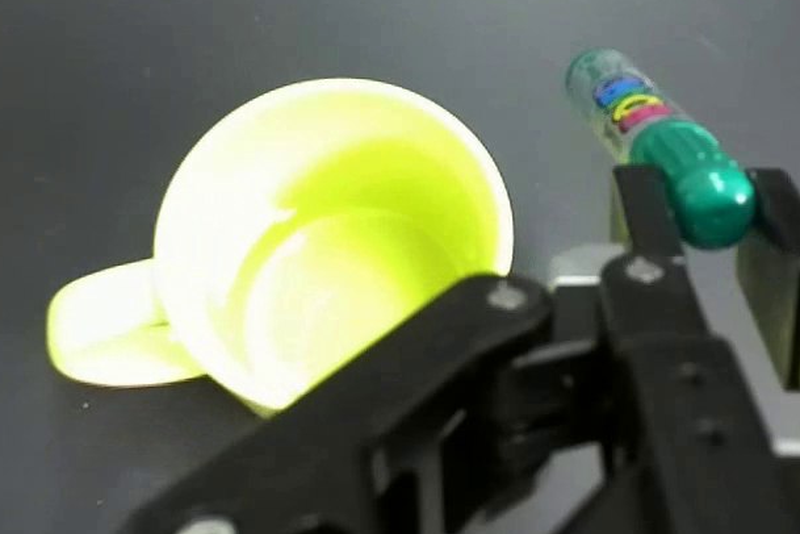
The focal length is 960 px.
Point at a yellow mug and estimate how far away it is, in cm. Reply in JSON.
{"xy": [333, 207], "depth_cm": 32.2}
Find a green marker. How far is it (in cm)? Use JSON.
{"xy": [653, 137], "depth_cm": 17.6}
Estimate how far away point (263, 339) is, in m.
0.310
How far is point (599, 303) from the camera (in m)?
0.128
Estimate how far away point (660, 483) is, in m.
0.083
